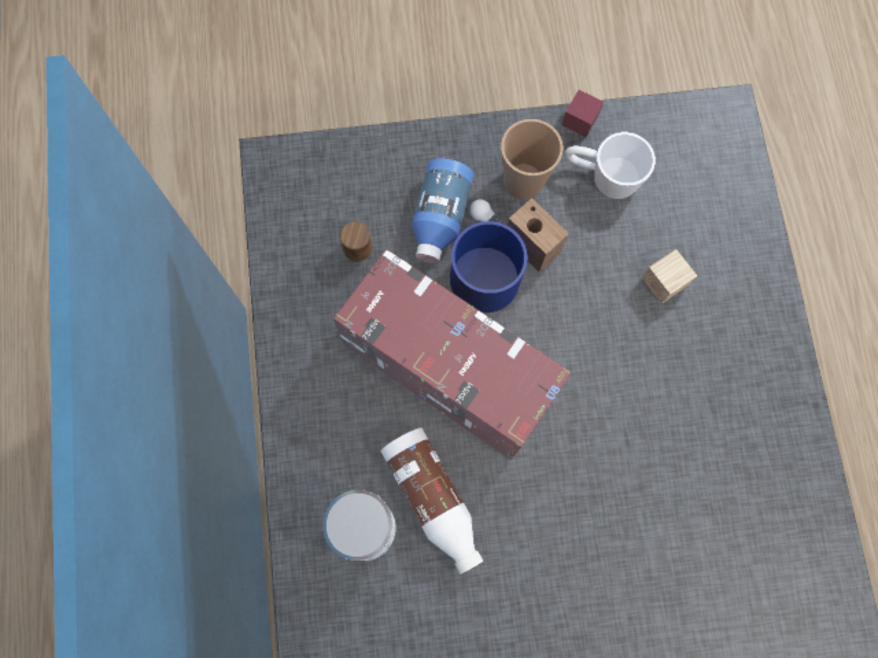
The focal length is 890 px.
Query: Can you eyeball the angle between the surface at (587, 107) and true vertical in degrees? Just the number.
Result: 90
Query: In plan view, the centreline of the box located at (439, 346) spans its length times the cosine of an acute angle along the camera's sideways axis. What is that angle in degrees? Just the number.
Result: 35
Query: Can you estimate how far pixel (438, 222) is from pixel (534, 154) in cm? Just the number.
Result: 16.5
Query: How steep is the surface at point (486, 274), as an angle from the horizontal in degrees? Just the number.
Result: 0
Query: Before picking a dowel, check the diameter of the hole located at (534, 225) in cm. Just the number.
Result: 1.9
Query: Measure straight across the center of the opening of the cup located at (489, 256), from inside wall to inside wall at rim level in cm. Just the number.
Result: 8.2
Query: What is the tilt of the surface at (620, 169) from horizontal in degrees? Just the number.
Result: 0
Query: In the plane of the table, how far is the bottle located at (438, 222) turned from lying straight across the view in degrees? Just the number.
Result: 76
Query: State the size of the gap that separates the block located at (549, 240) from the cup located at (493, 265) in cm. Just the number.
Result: 1.2
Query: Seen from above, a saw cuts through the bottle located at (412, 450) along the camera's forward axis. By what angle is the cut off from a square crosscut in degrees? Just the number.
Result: 61
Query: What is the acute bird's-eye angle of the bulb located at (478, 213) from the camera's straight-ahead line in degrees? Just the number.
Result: 50
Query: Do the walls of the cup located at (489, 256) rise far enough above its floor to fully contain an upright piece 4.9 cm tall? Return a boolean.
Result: True
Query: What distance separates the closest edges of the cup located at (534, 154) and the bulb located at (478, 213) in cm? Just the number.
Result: 3.3
